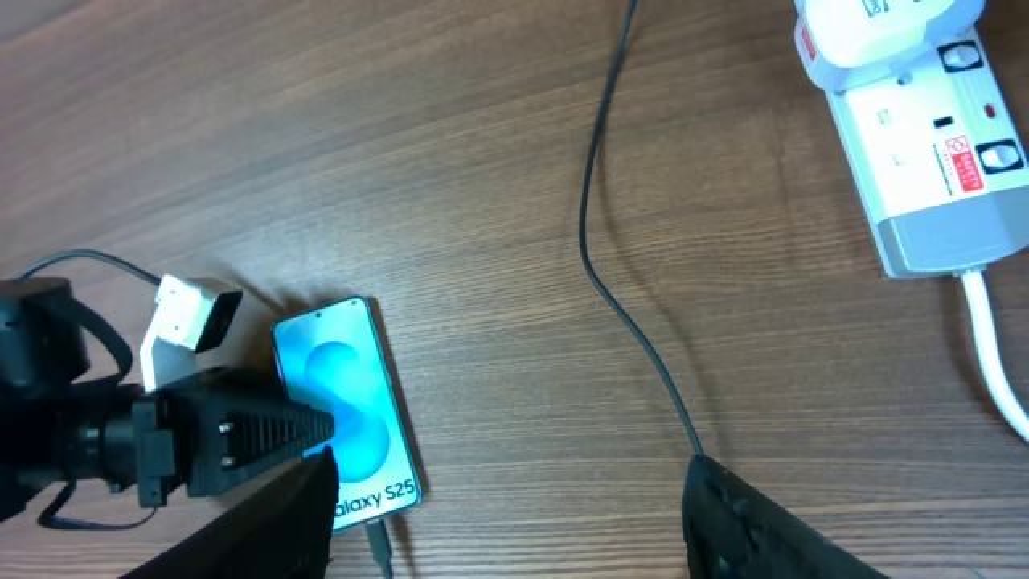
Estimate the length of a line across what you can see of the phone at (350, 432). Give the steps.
Physical size ≈ 14.1 cm
Edge pixels: (316, 310), (374, 516)
Size in pixels = √((374 - 316)² + (516 - 310)²) = 214 px
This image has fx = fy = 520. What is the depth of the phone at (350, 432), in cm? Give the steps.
Distance = focal length × physical size / size in pixels = 520 × 14.1 / 214 = 34.3 cm
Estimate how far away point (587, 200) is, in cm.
32.6
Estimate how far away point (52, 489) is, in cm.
44.0
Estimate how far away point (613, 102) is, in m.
0.33
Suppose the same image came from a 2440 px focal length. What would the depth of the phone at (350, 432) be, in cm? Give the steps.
Distance = focal length × physical size / size in pixels = 2440 × 14.1 / 214 = 160.8 cm
